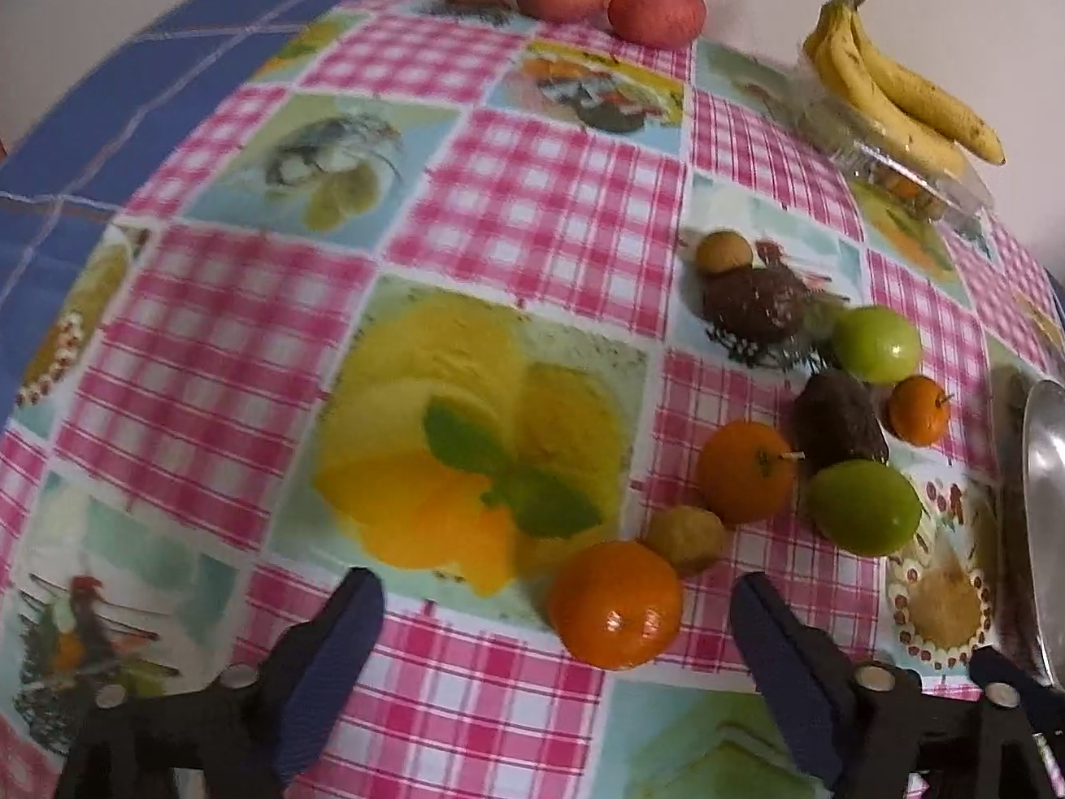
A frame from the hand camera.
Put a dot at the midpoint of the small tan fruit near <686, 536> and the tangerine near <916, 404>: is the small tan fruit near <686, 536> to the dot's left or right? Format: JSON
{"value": "left"}
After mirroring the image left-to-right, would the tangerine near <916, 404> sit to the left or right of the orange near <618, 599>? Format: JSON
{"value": "left"}
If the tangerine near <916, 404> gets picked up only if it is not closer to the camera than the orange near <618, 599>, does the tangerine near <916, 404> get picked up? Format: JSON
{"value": "yes"}
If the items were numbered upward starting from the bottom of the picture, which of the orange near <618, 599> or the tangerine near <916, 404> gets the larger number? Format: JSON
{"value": "the tangerine"}
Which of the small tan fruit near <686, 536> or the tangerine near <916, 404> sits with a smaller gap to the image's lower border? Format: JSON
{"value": "the small tan fruit"}
